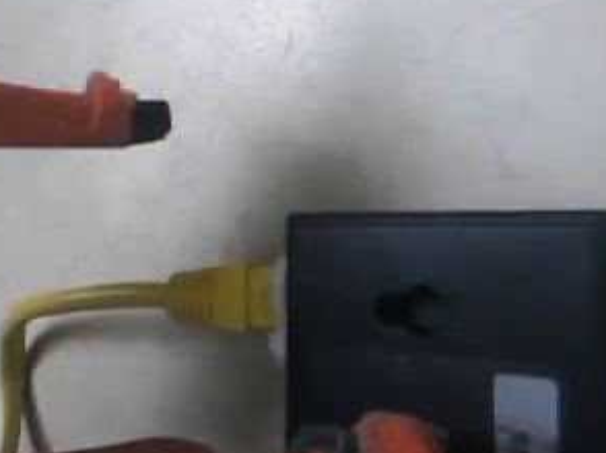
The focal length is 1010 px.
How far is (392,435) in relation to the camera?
4.30 inches

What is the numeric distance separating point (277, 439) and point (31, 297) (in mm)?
76

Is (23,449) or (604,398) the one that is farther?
(23,449)

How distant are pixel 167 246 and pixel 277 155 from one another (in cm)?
3.4

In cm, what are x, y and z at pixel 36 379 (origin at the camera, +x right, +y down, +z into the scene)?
(-5.9, 3.4, 23.2)

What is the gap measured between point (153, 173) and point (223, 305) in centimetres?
4.7

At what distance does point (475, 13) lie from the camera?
0.507 feet

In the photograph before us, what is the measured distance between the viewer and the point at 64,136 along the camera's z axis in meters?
0.162

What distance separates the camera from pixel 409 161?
0.162m

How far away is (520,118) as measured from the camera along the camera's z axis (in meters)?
0.149

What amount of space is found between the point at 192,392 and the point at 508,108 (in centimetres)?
8.5

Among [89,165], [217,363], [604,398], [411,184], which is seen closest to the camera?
[604,398]

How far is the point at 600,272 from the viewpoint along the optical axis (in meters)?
0.116

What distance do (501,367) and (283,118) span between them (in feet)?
0.241

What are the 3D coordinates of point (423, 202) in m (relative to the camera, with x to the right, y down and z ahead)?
(0.019, -0.004, 0.161)

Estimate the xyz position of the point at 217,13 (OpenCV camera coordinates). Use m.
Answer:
(-0.016, -0.040, 0.192)

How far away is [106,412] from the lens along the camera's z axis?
0.705ft

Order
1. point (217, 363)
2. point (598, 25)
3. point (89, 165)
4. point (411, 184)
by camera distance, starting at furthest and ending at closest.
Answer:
point (89, 165)
point (217, 363)
point (411, 184)
point (598, 25)

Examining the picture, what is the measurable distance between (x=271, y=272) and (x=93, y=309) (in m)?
0.070

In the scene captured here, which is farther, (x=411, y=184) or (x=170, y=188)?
(x=170, y=188)

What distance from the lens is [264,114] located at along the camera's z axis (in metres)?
0.184

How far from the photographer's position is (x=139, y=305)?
198mm

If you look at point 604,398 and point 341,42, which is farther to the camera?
point 341,42
